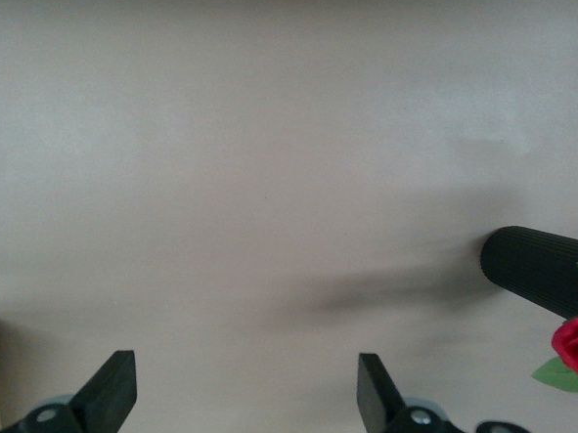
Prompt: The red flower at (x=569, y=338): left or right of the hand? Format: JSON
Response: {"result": "right"}

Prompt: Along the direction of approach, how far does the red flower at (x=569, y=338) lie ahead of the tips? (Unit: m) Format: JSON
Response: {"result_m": 0.112}

